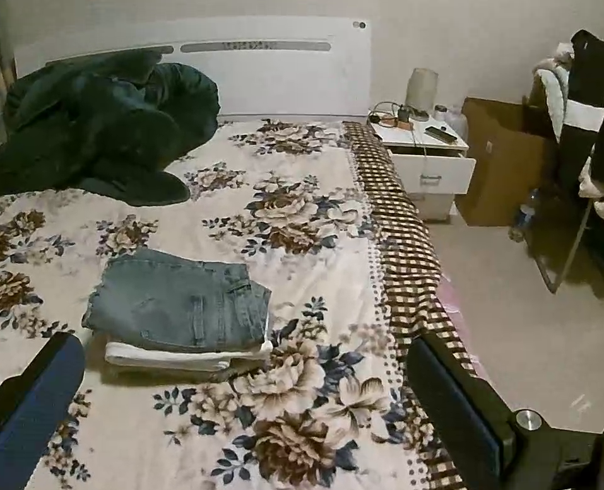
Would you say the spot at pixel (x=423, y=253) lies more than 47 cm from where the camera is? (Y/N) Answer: Y
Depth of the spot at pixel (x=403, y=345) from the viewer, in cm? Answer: Somewhere near 81.2 cm.
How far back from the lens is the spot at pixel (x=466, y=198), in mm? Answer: It's roughly 2031 mm from the lens.
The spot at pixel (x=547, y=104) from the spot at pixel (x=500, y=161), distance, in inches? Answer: Around 15.4 in, point to point.
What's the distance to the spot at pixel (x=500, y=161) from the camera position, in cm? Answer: Around 175.3 cm.
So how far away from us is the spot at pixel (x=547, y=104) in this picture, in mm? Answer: About 1516 mm.
